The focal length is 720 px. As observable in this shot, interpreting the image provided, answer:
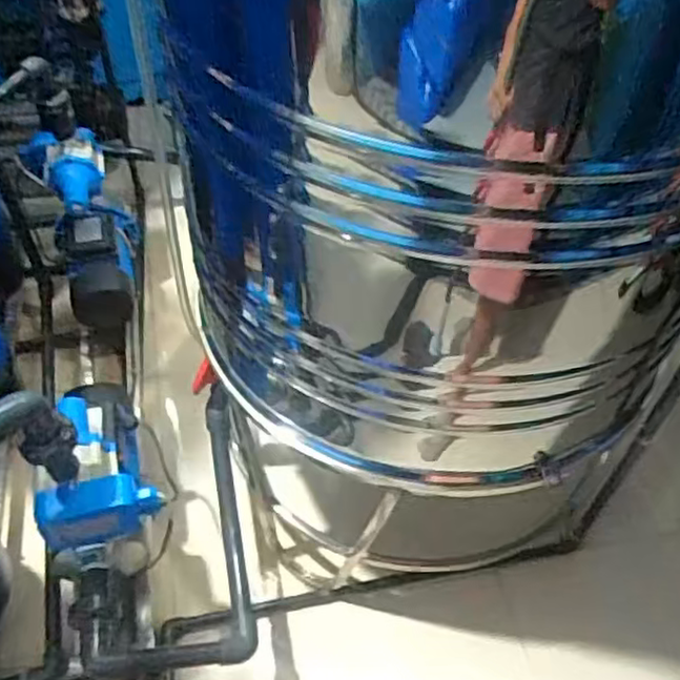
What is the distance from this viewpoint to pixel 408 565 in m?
1.221

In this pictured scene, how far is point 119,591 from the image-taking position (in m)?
1.231

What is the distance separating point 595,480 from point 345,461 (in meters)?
0.518

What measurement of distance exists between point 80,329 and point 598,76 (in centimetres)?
125.1

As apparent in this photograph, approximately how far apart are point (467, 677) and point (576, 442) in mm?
489

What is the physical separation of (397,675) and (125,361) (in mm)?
874

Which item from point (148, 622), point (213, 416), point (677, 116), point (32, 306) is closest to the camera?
point (677, 116)

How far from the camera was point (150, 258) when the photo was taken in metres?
1.812

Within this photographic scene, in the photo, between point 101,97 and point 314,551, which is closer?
point 314,551

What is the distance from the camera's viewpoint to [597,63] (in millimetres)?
658

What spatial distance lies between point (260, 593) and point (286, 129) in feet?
3.052

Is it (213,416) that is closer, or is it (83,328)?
(213,416)

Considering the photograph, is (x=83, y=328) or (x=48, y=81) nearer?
(x=48, y=81)

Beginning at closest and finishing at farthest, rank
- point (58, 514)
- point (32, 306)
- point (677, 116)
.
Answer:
point (677, 116), point (58, 514), point (32, 306)

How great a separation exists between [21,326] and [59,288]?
116 millimetres

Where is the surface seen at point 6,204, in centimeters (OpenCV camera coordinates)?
(-75.0, -30.6, 164.4)

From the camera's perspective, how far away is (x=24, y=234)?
1684 millimetres

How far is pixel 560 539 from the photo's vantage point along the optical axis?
1.321m

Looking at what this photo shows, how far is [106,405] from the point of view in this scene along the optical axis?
1222mm

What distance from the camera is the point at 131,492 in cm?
101.6

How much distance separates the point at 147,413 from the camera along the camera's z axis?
5.240 ft

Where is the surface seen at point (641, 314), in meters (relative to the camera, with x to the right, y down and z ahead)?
(0.376, -0.032, 0.879)

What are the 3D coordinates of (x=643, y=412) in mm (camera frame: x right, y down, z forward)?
(437, 104, 1015)
